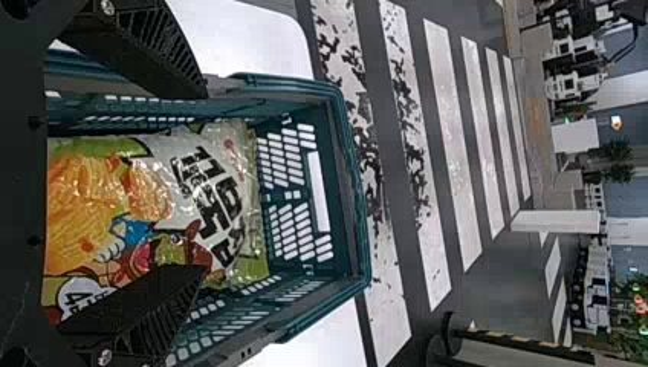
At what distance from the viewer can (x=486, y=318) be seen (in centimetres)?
328.2

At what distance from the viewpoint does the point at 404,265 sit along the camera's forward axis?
2168mm

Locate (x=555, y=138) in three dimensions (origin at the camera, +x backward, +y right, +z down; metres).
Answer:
(-7.038, 4.954, -0.936)

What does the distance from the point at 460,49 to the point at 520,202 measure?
259.9 centimetres

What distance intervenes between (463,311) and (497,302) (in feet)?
3.304

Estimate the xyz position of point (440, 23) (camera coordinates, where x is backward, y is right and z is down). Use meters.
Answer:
(-3.070, 1.087, -1.477)

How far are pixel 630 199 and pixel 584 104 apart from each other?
5426mm

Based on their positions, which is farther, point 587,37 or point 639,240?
point 639,240

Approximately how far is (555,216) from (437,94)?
271.7cm

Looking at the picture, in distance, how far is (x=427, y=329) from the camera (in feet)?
7.628

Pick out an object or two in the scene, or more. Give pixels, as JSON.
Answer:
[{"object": "crate", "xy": [355, 190]}, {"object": "snack bag", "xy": [164, 184]}]

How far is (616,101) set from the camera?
35.471ft

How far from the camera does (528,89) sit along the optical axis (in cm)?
578.2

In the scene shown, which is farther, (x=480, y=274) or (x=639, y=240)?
(x=639, y=240)

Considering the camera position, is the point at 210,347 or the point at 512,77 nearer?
the point at 210,347

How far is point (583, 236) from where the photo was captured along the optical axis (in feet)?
36.376

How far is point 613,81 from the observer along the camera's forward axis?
10797 mm

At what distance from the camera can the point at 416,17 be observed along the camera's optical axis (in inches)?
105.32
